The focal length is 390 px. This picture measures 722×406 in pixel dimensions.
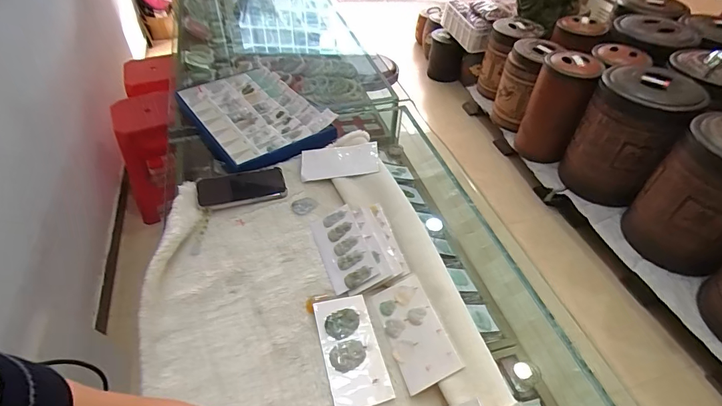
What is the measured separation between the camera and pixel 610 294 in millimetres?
1643

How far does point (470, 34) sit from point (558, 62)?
87.4cm

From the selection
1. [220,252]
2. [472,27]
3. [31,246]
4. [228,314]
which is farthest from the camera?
[472,27]

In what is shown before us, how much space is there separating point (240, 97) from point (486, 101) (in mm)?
1869

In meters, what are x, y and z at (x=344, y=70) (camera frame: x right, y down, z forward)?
(-0.051, -0.417, 1.240)

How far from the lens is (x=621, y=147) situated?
164.6 cm

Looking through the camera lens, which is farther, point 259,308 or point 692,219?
point 692,219

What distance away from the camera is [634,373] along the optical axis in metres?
1.449

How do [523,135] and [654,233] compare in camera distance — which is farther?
[523,135]

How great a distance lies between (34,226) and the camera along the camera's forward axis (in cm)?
151.2

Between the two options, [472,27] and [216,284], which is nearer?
[216,284]

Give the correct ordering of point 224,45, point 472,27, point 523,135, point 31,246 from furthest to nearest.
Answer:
1. point 472,27
2. point 523,135
3. point 31,246
4. point 224,45

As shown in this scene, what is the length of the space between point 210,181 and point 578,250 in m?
1.675

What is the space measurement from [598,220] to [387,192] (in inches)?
56.64

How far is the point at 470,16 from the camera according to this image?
8.195ft

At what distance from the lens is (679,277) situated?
1.569 m

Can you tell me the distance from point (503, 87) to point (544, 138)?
367 mm

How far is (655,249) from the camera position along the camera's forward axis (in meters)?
1.603

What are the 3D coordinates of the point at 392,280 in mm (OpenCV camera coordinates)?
(48, 120, 611)

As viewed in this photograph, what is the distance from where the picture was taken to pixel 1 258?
143.3cm

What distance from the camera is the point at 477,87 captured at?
8.340 ft

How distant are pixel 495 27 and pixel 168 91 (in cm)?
176.3

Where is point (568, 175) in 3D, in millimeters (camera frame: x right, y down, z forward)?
(981, -131, 1865)
